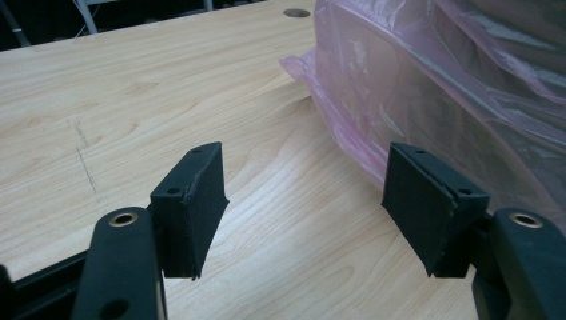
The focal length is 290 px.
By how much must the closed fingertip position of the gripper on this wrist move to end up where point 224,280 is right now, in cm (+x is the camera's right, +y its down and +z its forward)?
(-4.6, 6.9, 6.9)

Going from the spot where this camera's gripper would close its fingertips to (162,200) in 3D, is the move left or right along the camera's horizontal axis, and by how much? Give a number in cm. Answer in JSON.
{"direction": "left", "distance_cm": 4.0}

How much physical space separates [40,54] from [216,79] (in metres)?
0.239

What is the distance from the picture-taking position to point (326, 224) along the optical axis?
21.5 cm

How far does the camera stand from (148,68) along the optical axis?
36.0 centimetres

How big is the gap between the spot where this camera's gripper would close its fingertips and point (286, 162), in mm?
145

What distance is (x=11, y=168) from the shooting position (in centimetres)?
23.7

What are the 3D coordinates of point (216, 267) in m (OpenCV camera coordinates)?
(-0.043, 0.070, 0.188)

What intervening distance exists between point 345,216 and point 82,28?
2123 mm

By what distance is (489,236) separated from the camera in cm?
6.9

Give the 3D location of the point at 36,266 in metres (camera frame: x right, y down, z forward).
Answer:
(-0.157, 0.067, 0.183)

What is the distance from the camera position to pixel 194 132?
0.918 ft

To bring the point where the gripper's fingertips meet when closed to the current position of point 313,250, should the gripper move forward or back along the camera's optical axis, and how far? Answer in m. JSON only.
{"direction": "forward", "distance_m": 0.087}

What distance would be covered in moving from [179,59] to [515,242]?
40.1 cm

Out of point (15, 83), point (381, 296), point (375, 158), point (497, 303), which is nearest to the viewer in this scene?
point (497, 303)

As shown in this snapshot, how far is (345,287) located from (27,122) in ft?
1.068

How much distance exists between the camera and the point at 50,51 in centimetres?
38.0

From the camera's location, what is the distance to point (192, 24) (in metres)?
0.465

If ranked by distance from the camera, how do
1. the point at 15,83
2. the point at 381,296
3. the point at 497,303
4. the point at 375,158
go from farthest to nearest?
the point at 15,83
the point at 375,158
the point at 381,296
the point at 497,303

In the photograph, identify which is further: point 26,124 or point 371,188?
point 26,124

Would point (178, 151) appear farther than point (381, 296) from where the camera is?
Yes

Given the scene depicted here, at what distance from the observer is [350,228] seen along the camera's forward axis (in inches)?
8.40

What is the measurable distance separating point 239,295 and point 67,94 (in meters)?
0.296

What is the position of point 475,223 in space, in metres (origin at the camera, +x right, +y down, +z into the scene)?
(0.049, 0.016, 0.073)

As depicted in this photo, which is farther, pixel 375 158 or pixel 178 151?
pixel 178 151

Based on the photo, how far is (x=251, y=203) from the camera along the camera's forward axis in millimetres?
225

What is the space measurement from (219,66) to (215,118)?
11.1 centimetres
